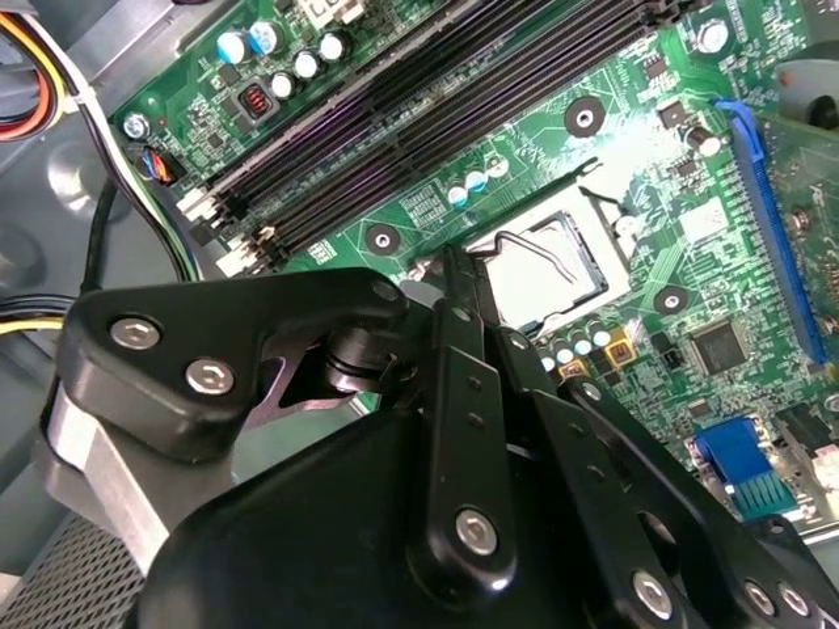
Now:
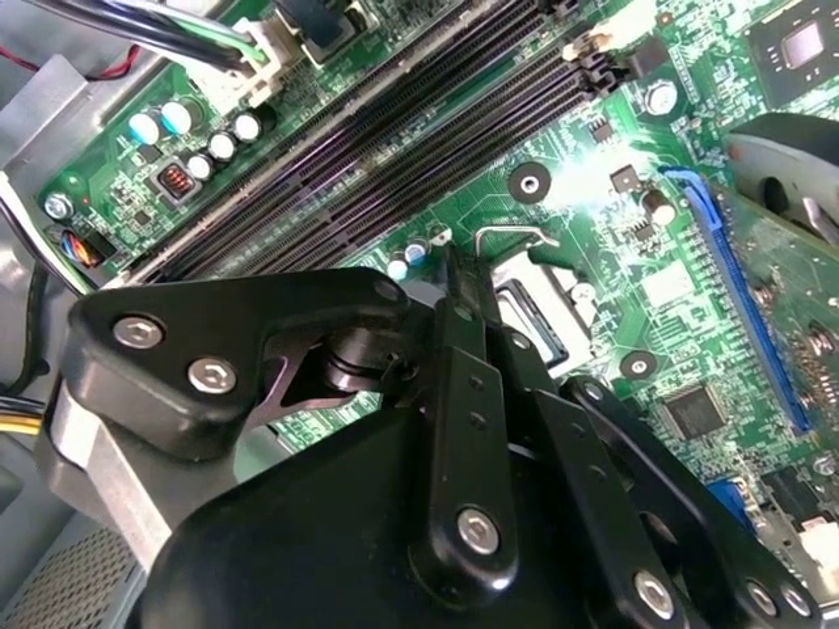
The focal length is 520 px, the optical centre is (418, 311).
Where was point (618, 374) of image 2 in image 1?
[651, 309]
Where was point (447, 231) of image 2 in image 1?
[504, 162]
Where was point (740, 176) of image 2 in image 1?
[787, 103]
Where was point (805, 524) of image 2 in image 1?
[818, 451]
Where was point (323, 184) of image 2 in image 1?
[391, 111]
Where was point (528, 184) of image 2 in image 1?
[583, 118]
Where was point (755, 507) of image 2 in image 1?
[769, 443]
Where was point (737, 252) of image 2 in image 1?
[776, 182]
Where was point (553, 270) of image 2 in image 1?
[600, 203]
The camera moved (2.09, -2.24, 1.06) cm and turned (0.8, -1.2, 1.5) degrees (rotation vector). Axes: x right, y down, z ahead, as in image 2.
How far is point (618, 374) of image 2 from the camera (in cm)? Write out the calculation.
In image 1: (651, 309)
Lens distortion: small
Corrected for the turn = (651, 309) rotated by (-0.8, 1.2, -1.5) degrees = (664, 310)
Shift in y = 310 - 374 = -64 px
Pixels from centre = 310 - 311 = -1 px
Depth = (focal length × move down - pixels from centre × move ahead) / shift = (520 × (-2.24) - (-1) × 1.06) / (-64) = (-1164.8 - (-1.06)) / (-64) = -1163.74 / (-64) = 18.2 cm
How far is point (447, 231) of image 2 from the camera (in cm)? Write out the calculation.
In image 1: (504, 162)
Lens distortion: small
Corrected for the turn = (504, 162) rotated by (-0.8, 1.2, -1.5) degrees = (511, 167)
Shift in x = 511 - 447 = 64 px
Pixels from centre = 511 - 418 = 93 px
Depth = (focal length × move right - pixels from centre × move ahead) / shift = (520 × 2.09 - 93 × 1.06) / 64 = (1086.8 - 98.58) / 64 = 988.22 / 64 = 15.4 cm
